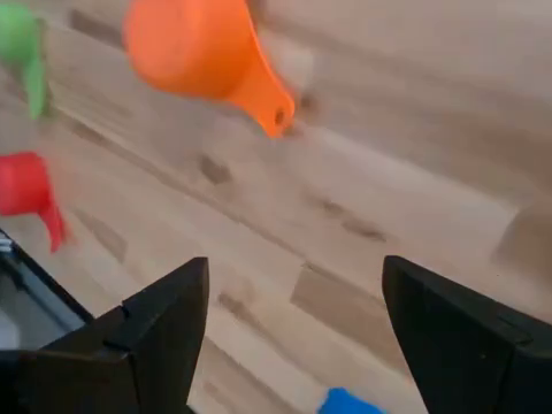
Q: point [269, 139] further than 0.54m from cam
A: no
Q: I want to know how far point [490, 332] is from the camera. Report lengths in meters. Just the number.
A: 0.064
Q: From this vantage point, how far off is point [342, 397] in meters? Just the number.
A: 0.285
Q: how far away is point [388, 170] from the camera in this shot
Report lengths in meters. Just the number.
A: 0.235
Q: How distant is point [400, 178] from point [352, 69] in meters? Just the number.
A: 0.074
